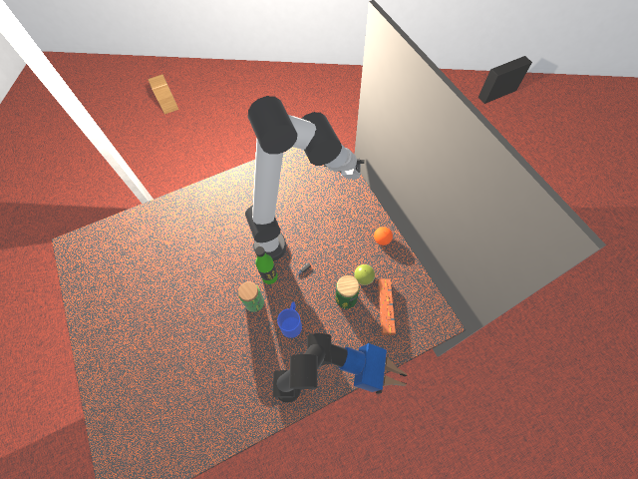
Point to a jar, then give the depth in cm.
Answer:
(347,291), 123.1 cm

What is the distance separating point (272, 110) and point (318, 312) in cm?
73.6

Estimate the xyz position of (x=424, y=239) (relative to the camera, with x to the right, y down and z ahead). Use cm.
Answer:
(46.4, -0.2, 165.4)

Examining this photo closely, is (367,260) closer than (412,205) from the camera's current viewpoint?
Yes

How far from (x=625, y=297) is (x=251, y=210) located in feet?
7.65

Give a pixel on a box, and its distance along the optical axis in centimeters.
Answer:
(386,306), 130.9 centimeters

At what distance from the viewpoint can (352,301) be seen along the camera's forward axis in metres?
1.28

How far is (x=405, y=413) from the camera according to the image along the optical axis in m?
1.99

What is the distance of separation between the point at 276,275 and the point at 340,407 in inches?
40.51

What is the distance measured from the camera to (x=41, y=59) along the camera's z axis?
1466 millimetres

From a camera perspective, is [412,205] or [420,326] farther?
[412,205]

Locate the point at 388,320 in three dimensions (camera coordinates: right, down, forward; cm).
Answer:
(23.8, 27.9, 128.6)

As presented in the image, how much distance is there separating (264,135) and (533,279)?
2.851 ft

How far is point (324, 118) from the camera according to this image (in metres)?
0.99

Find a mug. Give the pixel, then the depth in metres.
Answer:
(290, 321), 1.327 metres

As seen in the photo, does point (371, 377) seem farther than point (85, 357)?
No

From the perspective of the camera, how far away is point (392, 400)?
2.02 metres

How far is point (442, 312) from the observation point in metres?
1.33

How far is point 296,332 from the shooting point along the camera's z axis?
1267mm

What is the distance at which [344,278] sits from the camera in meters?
1.25
